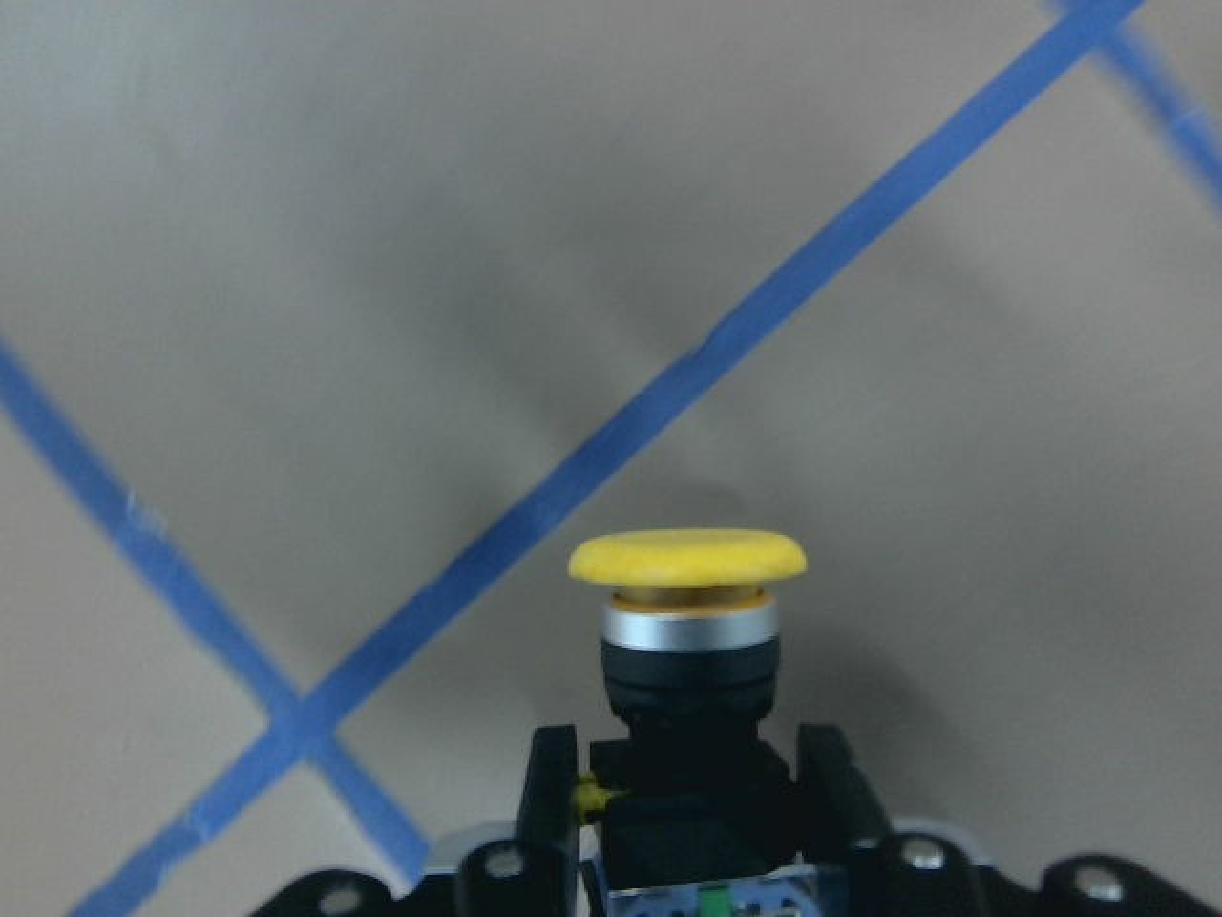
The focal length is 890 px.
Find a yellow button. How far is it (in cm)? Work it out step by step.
Pixel: (663, 558)
Opposite edges: (571, 558), (804, 558)
Span in pixels = 804 - 571 = 233 px
True span ≈ 4.2 cm
Depth = focal length × true span / span in pixels = 890 × 4.2 / 233 = 16.0 cm
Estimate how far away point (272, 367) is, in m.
0.205
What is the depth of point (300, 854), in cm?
20.4
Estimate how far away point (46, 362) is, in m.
0.203
